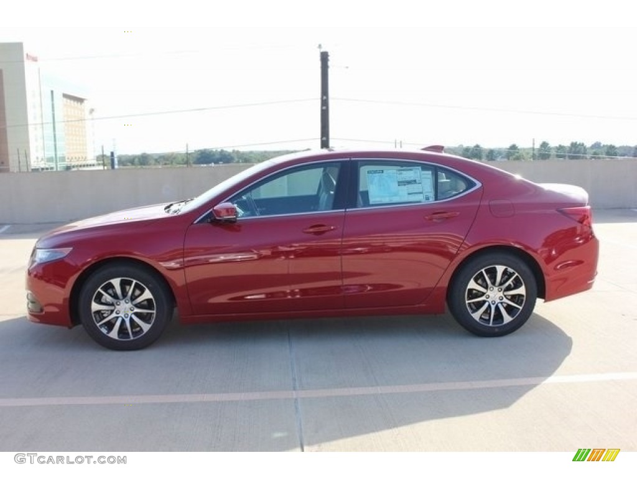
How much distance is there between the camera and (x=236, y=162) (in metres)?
16.9

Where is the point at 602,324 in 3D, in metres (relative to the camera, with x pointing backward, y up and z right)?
(-5.53, -0.77, 2.55)

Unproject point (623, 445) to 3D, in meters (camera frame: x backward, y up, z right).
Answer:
(-3.40, -1.14, 1.68)

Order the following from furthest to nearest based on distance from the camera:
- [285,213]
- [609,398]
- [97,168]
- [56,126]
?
1. [56,126]
2. [97,168]
3. [285,213]
4. [609,398]

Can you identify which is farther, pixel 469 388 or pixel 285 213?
pixel 285 213

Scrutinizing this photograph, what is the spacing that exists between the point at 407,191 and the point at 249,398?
7.18 ft

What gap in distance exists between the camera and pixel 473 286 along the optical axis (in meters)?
5.14

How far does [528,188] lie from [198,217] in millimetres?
2797

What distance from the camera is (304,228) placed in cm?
497

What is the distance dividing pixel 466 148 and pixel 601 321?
395 inches

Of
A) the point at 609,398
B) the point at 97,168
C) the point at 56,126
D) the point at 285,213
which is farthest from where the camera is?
the point at 56,126

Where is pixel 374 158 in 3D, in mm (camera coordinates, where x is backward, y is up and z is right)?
(-5223, 682, 477)

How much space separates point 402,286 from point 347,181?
0.99 meters

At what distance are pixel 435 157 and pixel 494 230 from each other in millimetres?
801

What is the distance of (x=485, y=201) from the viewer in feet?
16.9

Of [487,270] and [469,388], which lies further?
[487,270]

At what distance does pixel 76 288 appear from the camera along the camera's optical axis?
5.03 m

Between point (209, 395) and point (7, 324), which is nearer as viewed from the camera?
point (209, 395)

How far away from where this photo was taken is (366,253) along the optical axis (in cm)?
500

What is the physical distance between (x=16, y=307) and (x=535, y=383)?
17.2ft

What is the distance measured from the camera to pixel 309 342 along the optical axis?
5211 millimetres

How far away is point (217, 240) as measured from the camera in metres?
4.95

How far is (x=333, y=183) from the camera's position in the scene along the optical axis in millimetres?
5160
